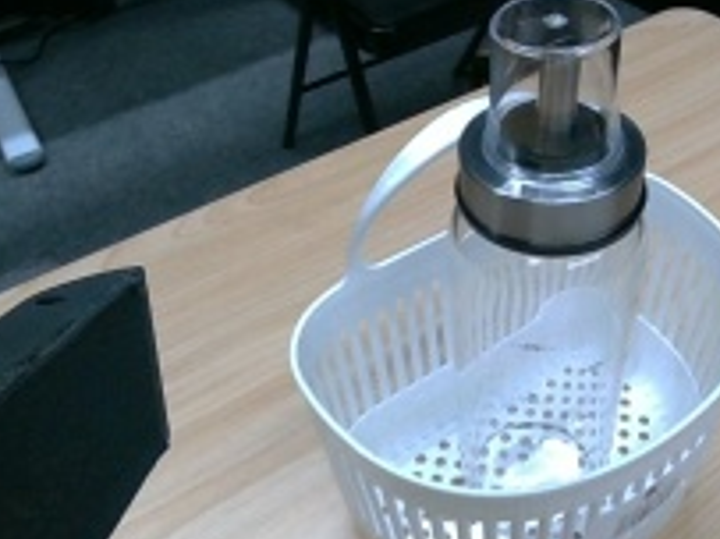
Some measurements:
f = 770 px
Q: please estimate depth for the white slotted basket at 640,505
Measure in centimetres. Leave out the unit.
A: 23.4
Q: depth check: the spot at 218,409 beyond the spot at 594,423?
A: yes
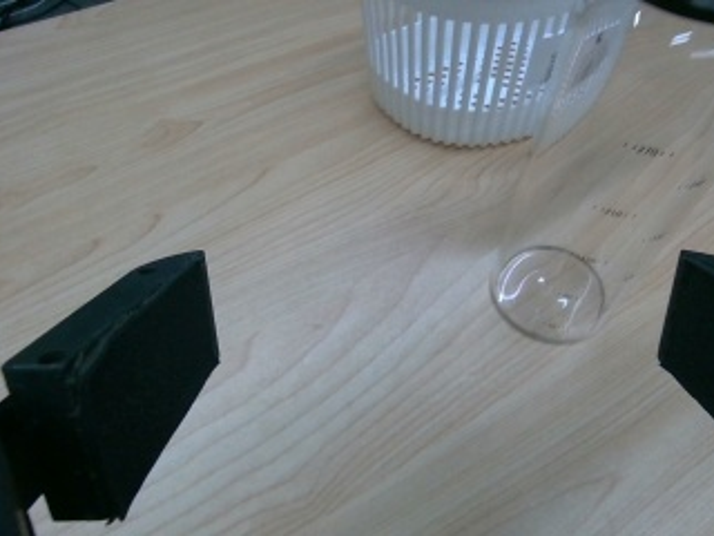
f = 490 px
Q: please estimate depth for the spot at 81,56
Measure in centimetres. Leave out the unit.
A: 36.8
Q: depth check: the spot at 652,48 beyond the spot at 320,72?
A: no
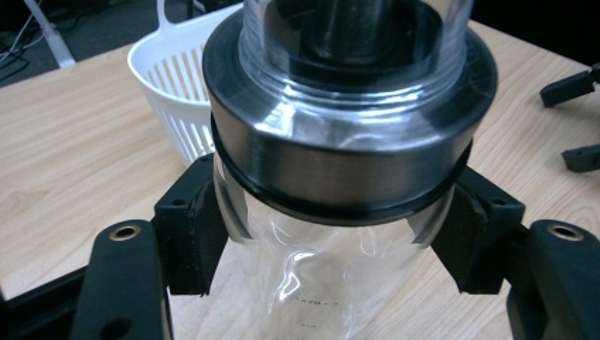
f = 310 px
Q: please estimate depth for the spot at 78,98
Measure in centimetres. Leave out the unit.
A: 32.8
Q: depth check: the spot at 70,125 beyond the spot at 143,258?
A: yes
